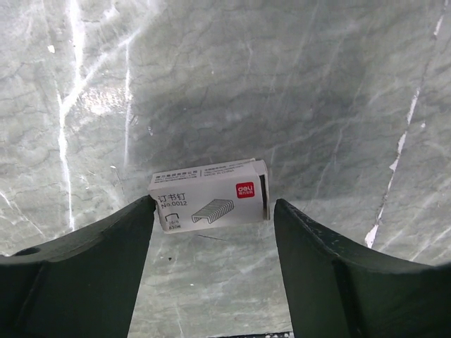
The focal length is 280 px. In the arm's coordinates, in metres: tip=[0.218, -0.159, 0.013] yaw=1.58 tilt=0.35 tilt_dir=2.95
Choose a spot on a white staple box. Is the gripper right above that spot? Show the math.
White staple box: pixel (208, 193)
Where the gripper would land: (213, 203)
Offset right in the image ≈ -0.002 m
Offset up in the image ≈ 0.013 m
Image right, in the arm's axes = (cos(yaw), sin(yaw)) = (cos(1.58), sin(1.58)) = (-0.009, 1.000)
Image up, in the arm's axes = (-sin(yaw), cos(yaw)) = (-1.000, -0.009)
Move = offset right * image right + offset up * image up = -0.002 * (-0.009, 1.000) + 0.013 * (-1.000, -0.009) = (-0.013, -0.002) m
Target = tip + move = (0.218, -0.159) + (-0.013, -0.002) = (0.205, -0.161) m
Length of the move = sqrt((-0.013)^2 + (-0.002)^2) = 0.013 m
Lined up (within 0.02 m)? 0.013 < 0.02, so yes
